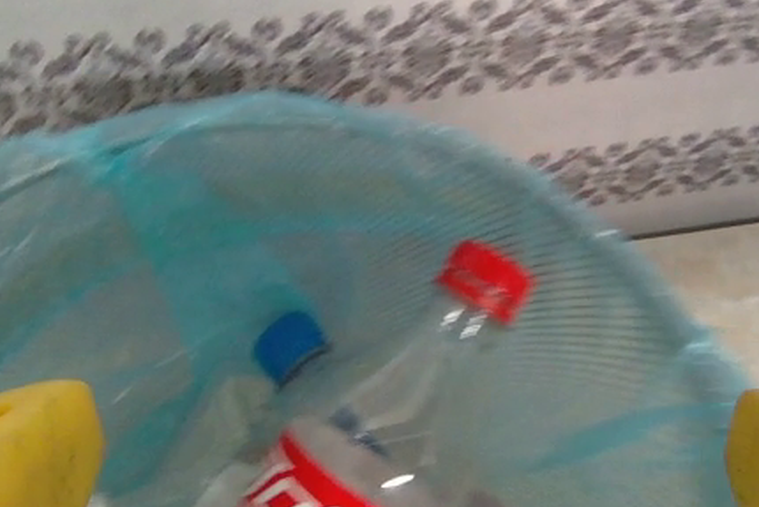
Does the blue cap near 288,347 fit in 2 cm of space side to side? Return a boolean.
False
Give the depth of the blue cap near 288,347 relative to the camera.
Depth: 12.0 in.
